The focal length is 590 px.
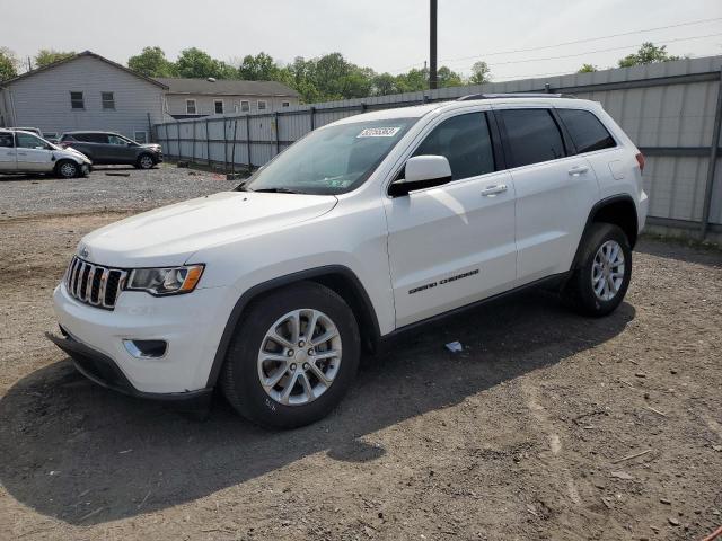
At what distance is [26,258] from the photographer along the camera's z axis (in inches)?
306

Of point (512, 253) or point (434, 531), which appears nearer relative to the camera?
point (434, 531)

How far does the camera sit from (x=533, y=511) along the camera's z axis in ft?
8.84

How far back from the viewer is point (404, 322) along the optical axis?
3752 millimetres

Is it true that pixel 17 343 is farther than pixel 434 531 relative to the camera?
Yes

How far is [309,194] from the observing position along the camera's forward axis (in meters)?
3.74

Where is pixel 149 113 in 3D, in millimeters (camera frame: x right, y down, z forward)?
(-14486, -10778, 40281)

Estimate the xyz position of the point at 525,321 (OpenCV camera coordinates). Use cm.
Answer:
(143, 45, 514)

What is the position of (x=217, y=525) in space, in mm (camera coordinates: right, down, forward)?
(-648, 1151, 2648)

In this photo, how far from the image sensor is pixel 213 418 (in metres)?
3.59

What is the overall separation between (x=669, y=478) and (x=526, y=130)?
8.88 ft

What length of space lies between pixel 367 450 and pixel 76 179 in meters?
21.1

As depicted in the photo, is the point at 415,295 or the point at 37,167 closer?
the point at 415,295

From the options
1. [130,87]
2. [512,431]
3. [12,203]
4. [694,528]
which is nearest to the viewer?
[694,528]

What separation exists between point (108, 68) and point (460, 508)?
4266 centimetres

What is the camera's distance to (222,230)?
10.5 ft

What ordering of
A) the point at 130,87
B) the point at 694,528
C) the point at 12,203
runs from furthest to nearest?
the point at 130,87, the point at 12,203, the point at 694,528

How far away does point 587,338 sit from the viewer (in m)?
4.73

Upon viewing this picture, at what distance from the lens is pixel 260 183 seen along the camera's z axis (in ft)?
14.2

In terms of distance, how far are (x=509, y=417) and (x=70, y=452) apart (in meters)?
2.53

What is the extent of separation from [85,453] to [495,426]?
2.33m

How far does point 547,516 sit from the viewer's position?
2.66 metres

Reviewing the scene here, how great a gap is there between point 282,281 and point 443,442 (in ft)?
4.16
